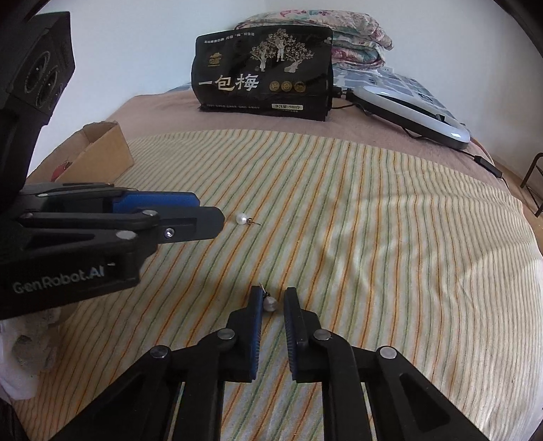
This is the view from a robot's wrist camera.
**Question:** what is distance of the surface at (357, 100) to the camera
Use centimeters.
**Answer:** Around 31.9 cm.

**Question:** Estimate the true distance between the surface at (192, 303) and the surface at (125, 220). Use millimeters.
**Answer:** Around 72 mm.

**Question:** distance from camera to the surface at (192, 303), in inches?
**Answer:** Around 4.7 in.

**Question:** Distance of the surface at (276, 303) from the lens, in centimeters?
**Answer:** Around 11.7 cm.

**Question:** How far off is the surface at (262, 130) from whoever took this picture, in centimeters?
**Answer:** Around 27.1 cm.

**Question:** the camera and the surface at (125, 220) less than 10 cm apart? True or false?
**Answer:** True.

